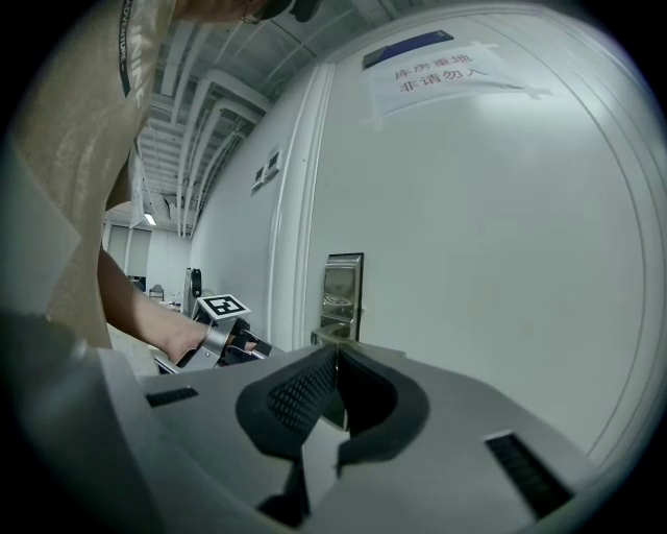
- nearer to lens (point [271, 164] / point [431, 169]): point [431, 169]
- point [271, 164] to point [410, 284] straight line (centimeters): 59.2
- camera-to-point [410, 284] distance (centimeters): 19.3
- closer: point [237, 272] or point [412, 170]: point [412, 170]
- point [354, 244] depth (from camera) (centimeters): 25.3
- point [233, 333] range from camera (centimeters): 19.2
